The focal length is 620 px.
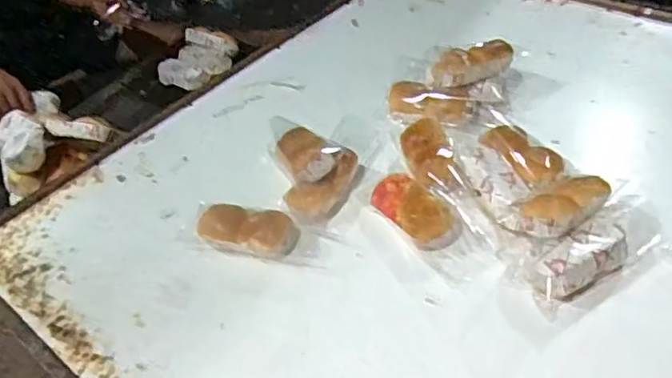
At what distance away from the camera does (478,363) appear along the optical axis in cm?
75.0

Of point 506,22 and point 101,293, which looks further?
point 506,22

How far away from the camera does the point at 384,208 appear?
919 mm

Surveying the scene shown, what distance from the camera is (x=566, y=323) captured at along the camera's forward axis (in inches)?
30.18

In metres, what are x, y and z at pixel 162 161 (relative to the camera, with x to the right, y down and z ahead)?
(-0.304, -0.048, 1.089)

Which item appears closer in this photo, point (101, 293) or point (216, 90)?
point (101, 293)

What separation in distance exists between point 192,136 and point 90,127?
276 mm

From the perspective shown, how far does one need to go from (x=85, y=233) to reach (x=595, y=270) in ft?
2.452

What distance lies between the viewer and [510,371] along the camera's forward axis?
735 mm

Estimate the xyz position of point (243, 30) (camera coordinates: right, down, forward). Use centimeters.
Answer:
(-38.0, -65.0, 256.7)

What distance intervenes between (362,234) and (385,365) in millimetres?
213

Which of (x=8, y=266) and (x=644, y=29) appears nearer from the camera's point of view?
(x=8, y=266)

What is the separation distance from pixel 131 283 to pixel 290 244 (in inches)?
9.17

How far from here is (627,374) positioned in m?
0.707

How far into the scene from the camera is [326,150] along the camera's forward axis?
93.4cm

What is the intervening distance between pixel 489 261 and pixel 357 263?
182 millimetres

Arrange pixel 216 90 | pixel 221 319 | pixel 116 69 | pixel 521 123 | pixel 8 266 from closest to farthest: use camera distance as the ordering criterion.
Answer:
pixel 221 319 < pixel 8 266 < pixel 521 123 < pixel 216 90 < pixel 116 69

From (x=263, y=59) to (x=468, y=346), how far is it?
759 millimetres

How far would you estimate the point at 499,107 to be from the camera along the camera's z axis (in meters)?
1.090

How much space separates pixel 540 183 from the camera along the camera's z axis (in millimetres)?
901

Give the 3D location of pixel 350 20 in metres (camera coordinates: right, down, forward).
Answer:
(0.033, -0.379, 1.402)

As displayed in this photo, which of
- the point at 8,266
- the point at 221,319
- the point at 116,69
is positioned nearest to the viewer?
the point at 221,319

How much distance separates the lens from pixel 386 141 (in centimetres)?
105.9
